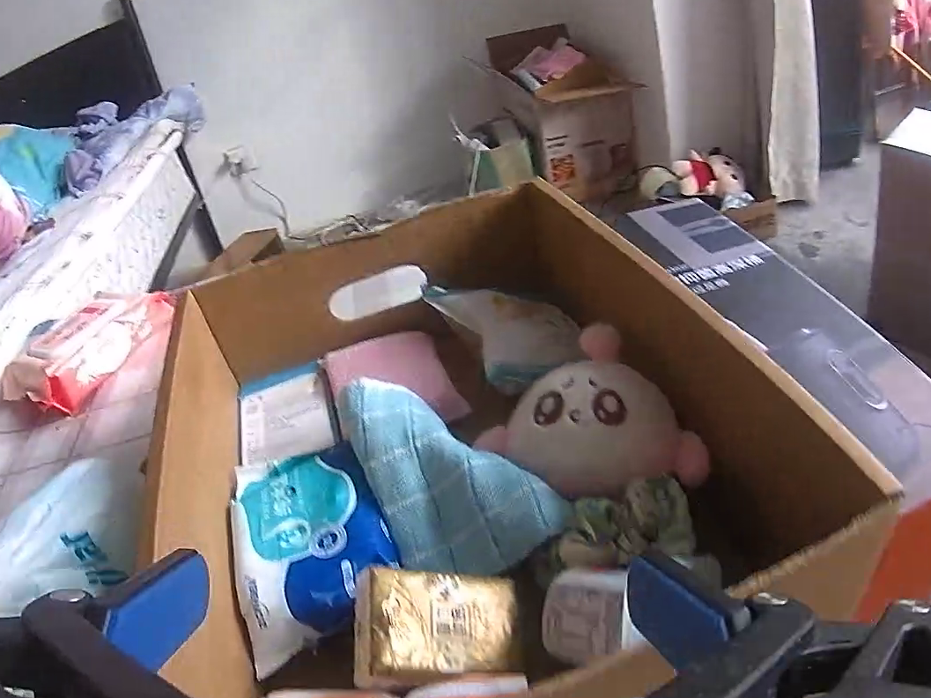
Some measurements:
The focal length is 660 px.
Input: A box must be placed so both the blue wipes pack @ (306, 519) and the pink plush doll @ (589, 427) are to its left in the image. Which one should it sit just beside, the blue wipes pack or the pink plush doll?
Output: the pink plush doll
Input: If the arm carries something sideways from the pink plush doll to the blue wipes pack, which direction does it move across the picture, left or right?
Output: left
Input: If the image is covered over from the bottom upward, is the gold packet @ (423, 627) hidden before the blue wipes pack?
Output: yes
